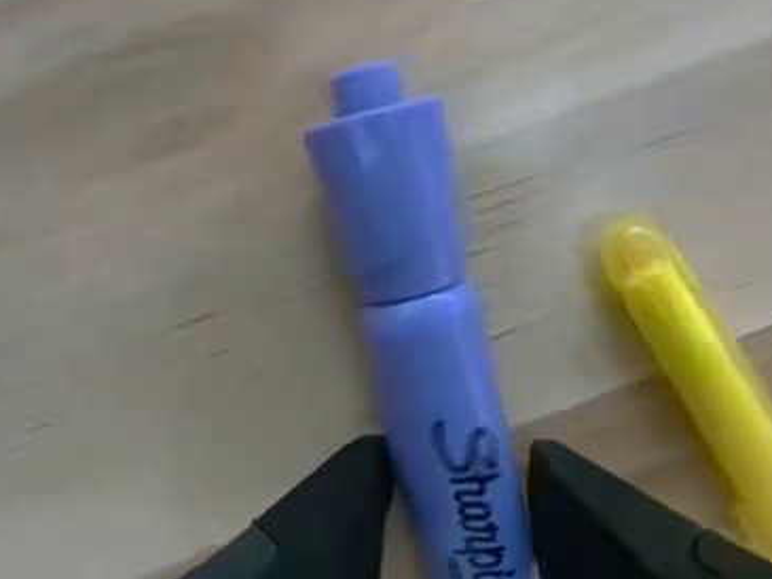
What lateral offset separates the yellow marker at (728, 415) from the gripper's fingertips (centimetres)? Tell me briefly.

Just about 4 cm to the right.

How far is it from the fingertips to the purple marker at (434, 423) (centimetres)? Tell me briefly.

Around 2 cm to the purple marker at (434, 423).

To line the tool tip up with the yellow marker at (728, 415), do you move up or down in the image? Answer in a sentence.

Go up to aim at the yellow marker at (728, 415).

